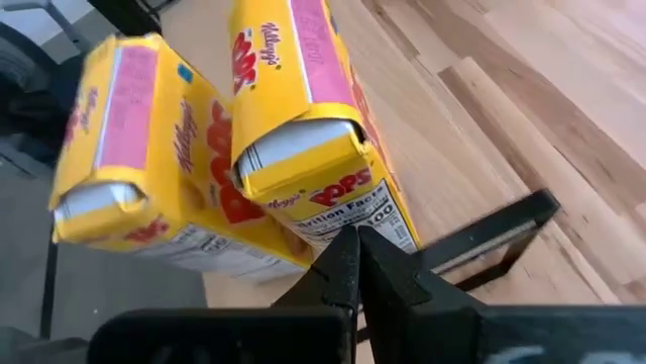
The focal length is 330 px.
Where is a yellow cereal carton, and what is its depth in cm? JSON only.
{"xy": [146, 201], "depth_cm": 9.7}
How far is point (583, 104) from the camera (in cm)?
33.1
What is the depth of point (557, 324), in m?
0.035
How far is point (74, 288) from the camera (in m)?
1.638
